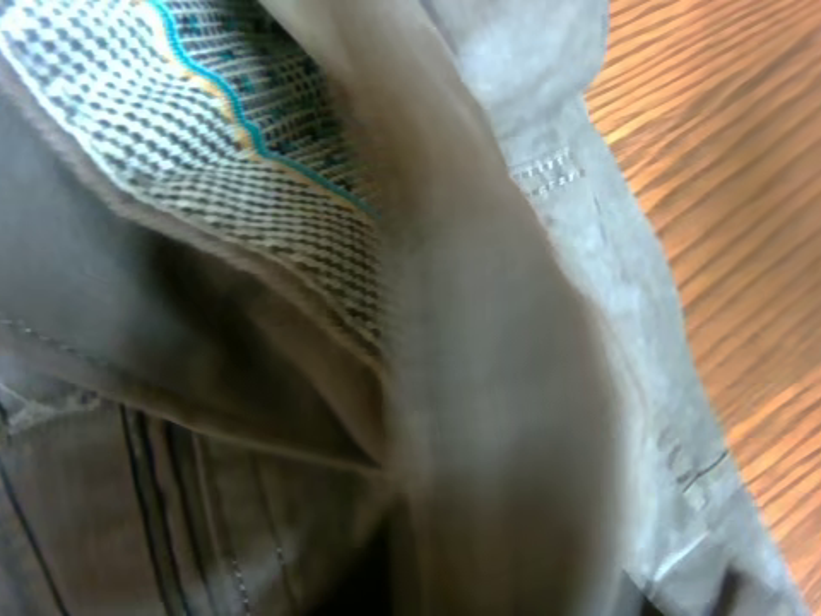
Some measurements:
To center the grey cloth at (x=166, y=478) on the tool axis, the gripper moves 93 mm left and 41 mm down.
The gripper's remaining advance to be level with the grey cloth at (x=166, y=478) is 49 mm.
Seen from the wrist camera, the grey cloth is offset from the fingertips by 93 mm left.
